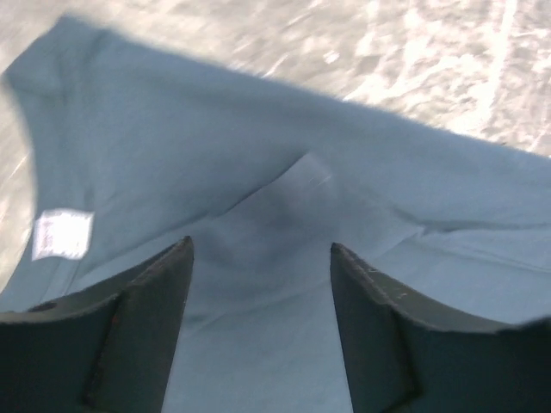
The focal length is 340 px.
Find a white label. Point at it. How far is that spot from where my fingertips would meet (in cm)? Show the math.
Where the fingertips would meet: pixel (260, 248), depth ≈ 14.9 cm
White label: pixel (62, 233), depth ≈ 21.1 cm
Ahead = object depth - fingertip depth = 21.1 - 14.9 = 6.2 cm
Right of the fingertips ≈ -12.8 cm
Down from the fingertips ≈ -0.2 cm
Distance = √(ahead² + right² + down²) = √(6.2² + (-12.8)² + (-0.2)²) = 14.2 cm
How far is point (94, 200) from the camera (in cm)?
21.3
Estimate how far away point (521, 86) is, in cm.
28.8
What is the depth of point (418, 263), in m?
0.286
